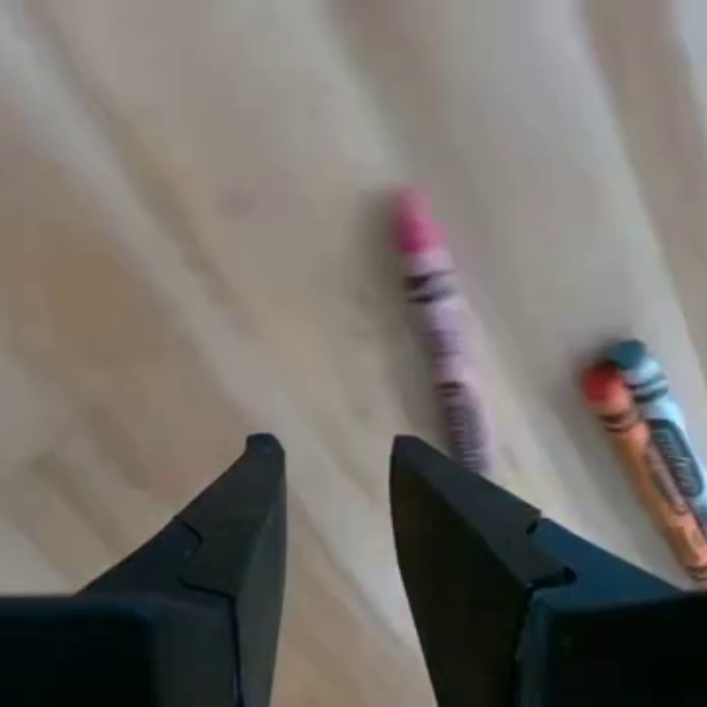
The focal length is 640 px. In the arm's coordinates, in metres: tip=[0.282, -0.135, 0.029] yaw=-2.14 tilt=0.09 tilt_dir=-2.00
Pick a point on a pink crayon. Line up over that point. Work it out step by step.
Pink crayon: at (436, 336)
Going straight down, the gripper lands at: (318, 376)
Gap right in the image ≈ 0.027 m
Gap up in the image ≈ 0.009 m
Image right, in the arm's axes = (cos(yaw), sin(yaw)) = (cos(-2.14), sin(-2.14)) = (-0.539, -0.842)
Image up, in the arm's axes = (-sin(yaw), cos(yaw)) = (0.842, -0.539)
Move = gap right * image right + gap up * image up = 0.027 * (-0.539, -0.842) + 0.009 * (0.842, -0.539) = (-0.007, -0.028) m
New position = tip + move = (0.282, -0.135) + (-0.007, -0.028) = (0.275, -0.163) m
Distance to move = sqrt((-0.007)^2 + (-0.028)^2) = 0.029 m
Already lined up (within 0.02 m)? 0.029 >= 0.02, so no
